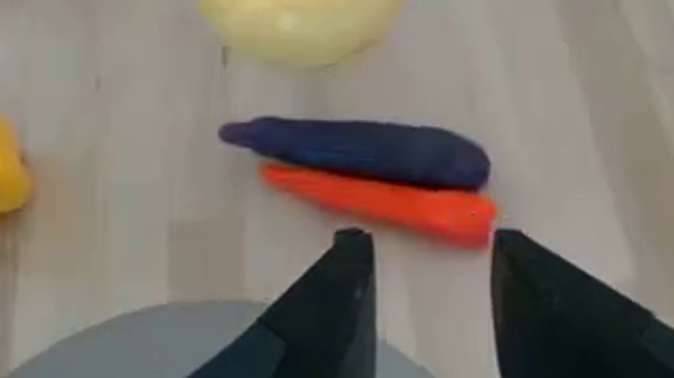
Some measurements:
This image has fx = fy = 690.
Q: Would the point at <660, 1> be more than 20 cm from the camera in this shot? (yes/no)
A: yes
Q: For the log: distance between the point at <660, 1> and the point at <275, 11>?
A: approx 38.4 cm
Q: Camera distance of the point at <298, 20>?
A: I'd estimate 22.1 cm.
